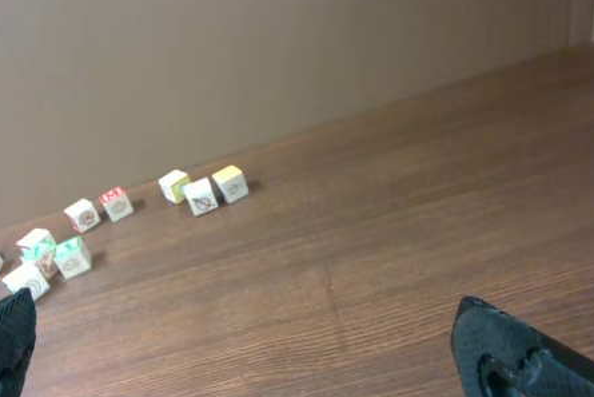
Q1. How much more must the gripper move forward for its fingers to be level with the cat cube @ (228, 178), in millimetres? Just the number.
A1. 386

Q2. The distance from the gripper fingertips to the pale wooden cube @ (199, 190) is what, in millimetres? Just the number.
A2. 418

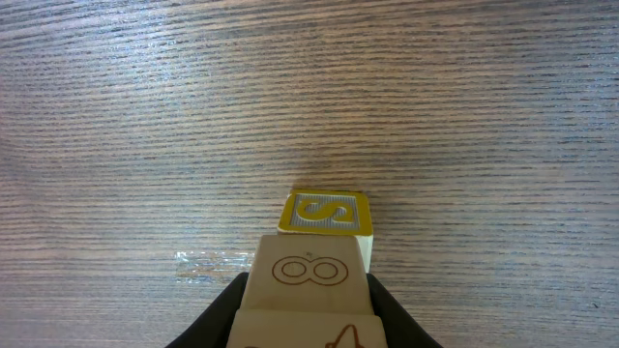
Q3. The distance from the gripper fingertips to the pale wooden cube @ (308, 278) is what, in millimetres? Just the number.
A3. 17

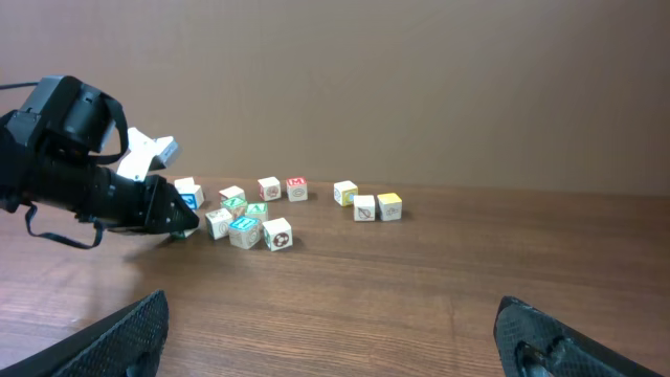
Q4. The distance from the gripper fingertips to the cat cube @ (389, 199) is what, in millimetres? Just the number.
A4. 423

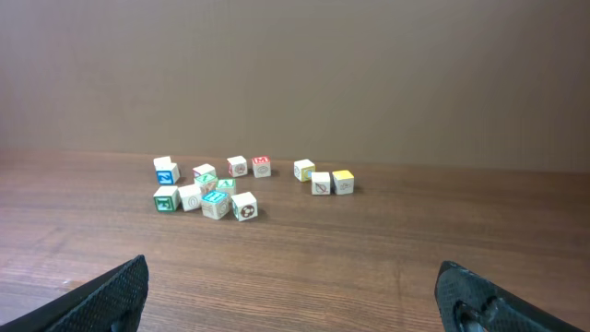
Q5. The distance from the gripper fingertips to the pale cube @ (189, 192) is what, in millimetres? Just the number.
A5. 406

